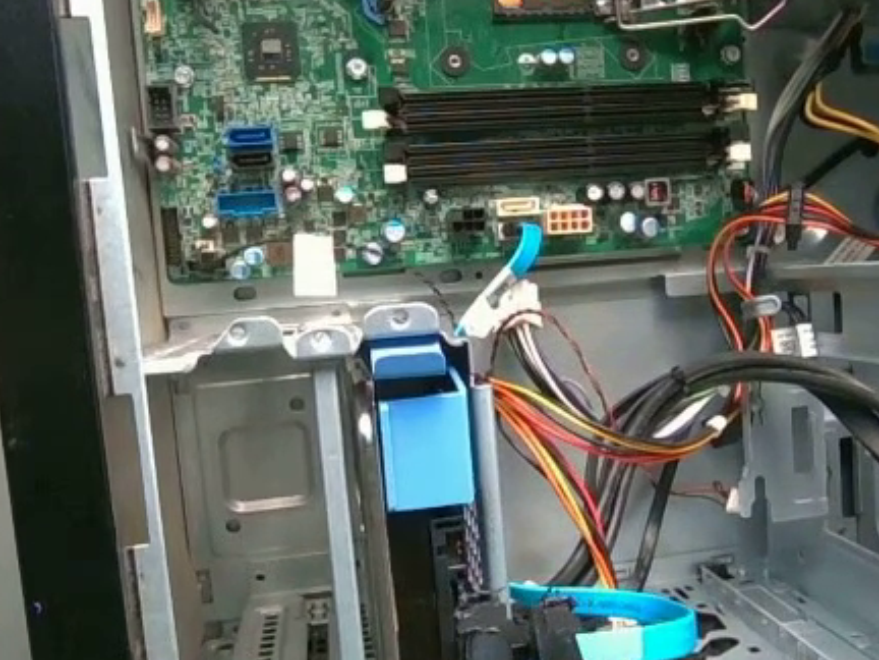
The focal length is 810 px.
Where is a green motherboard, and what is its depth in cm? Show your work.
Position in the image: (391, 72)
Edge pixels: (145, 64), (739, 39)
Span in the image = √((739 - 145)² + (64 - 39)²) = 595 px
Physical span ≈ 24.6 cm
Depth = focal length · physical span / span in the image = 810 · 24.6 / 595 = 33.5 cm
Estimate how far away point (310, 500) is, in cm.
34.6
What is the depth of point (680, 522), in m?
0.374
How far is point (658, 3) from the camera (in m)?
0.331
